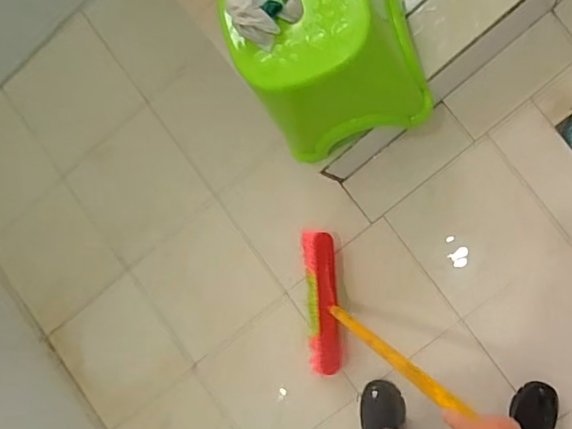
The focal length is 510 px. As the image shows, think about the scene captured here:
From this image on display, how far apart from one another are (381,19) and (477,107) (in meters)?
0.383

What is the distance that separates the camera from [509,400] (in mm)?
1021

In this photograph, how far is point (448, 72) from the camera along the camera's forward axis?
1125 mm

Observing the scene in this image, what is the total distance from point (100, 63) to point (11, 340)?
0.801m

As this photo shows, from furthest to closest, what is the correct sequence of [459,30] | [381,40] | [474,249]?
[474,249]
[459,30]
[381,40]

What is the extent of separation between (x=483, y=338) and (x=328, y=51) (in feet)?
2.299

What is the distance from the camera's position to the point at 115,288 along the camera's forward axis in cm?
145.8

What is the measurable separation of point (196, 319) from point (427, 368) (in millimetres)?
608

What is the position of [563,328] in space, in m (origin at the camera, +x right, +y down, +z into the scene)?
(0.613, 0.254, 1.011)

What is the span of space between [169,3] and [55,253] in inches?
27.77

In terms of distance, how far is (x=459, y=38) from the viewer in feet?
3.247

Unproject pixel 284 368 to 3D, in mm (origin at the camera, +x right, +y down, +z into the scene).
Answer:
(4, 386, 1273)

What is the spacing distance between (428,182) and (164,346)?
0.794 metres

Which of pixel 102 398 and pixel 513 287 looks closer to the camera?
pixel 513 287

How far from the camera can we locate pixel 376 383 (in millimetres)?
1145

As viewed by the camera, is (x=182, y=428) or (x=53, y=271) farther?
(x=53, y=271)

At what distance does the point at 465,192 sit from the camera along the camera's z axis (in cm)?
111.7

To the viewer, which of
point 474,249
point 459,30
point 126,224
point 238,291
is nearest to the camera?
point 459,30

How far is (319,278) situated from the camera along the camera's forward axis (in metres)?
1.132

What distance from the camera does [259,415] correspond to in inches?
50.41

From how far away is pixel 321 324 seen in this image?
43.98 inches

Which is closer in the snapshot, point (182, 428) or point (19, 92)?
point (182, 428)

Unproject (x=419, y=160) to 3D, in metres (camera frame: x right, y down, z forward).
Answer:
(0.310, -0.123, 1.150)
